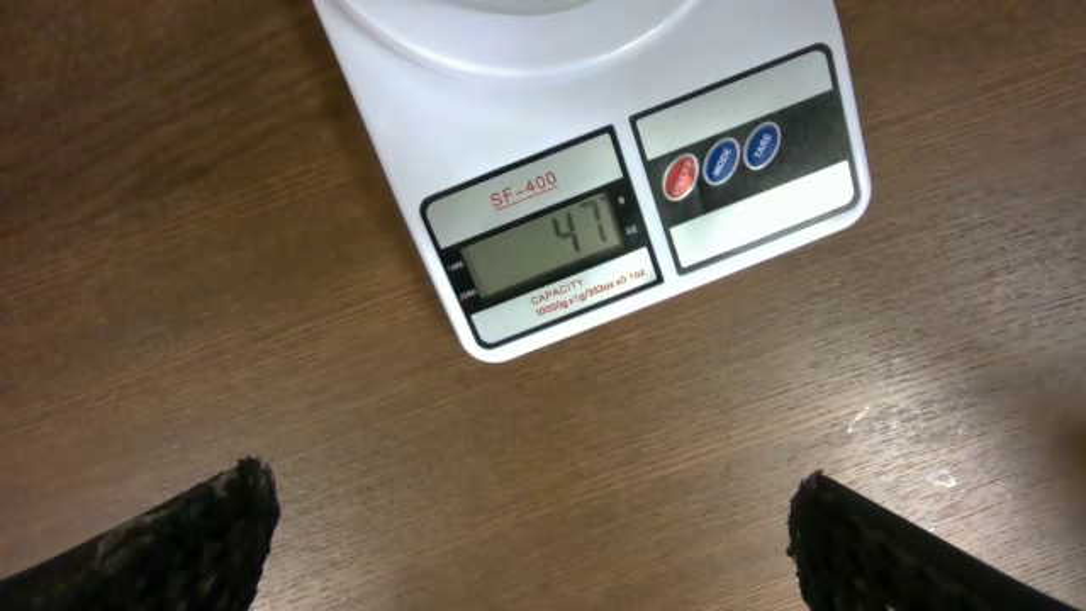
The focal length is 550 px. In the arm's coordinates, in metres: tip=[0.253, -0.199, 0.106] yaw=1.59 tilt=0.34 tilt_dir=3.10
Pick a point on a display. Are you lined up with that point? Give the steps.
Display: pixel (570, 235)
Spot straight below the gripper: (534, 360)
Error right in the picture ≈ 0.012 m
Error up in the picture ≈ 0.047 m
Picture right, in the arm's axes = (cos(yaw), sin(yaw)) = (cos(1.59), sin(1.59)) = (-0.019, 1.000)
Picture up, in the arm's axes = (-sin(yaw), cos(yaw)) = (-1.000, -0.019)
Move = error right × picture right + error up × picture up = 0.012 × (-0.019, 1.000) + 0.047 × (-1.000, -0.019) = (-0.047, 0.011) m
New position = tip + move = (0.253, -0.199) + (-0.047, 0.011) = (0.206, -0.188) m
Length of the move = √((-0.047)² + 0.011²) = 0.048 m
Lined up (within 0.02 m)? 0.048 ≥ 0.02, so no
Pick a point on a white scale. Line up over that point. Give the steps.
White scale: pixel (616, 136)
Spot straight below the gripper: (534, 360)
Error right in the picture ≈ 0.026 m
Error up in the picture ≈ 0.079 m
Picture right, in the arm's axes = (cos(yaw), sin(yaw)) = (cos(1.59), sin(1.59)) = (-0.019, 1.000)
Picture up, in the arm's axes = (-sin(yaw), cos(yaw)) = (-1.000, -0.019)
Move = error right × picture right + error up × picture up = 0.026 × (-0.019, 1.000) + 0.079 × (-1.000, -0.019) = (-0.079, 0.024) m
New position = tip + move = (0.253, -0.199) + (-0.079, 0.024) = (0.174, -0.175) m
Length of the move = √((-0.079)² + 0.024²) = 0.083 m
Already lined up (within 0.02 m)? 0.083 ≥ 0.02, so no
